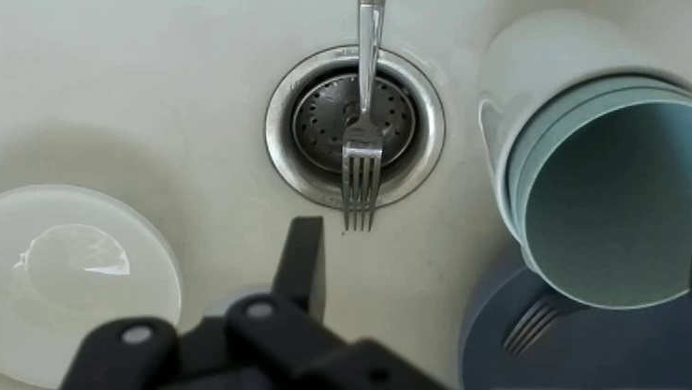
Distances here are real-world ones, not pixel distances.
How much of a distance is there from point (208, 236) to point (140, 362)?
358 millimetres

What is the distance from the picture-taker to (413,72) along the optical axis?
407 millimetres

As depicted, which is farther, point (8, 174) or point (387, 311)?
point (387, 311)

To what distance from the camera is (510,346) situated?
49.6 cm

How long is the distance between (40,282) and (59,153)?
8.2 cm

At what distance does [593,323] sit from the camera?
0.49 m

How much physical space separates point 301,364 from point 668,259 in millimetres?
221

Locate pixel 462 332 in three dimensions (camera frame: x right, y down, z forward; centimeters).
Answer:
(7.6, 9.0, 45.2)

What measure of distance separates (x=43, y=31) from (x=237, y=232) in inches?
6.54

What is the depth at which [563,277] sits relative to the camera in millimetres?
278

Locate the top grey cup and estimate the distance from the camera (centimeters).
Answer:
[635, 195], 30.6 centimeters

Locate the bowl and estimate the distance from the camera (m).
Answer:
(601, 354), 0.499 m

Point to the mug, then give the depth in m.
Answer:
(555, 49), 0.309 m

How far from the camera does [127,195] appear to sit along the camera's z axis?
17.30 inches

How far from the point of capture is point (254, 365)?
110 mm

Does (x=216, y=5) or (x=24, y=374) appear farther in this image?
(x=24, y=374)

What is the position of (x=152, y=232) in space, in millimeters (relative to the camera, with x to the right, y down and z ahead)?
(-112, 22, 406)

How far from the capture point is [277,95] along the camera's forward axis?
0.41 m

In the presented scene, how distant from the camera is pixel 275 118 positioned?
16.57 inches

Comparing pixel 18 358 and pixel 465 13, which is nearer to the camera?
pixel 465 13

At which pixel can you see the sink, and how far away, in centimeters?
[106, 7], 38.2 centimeters
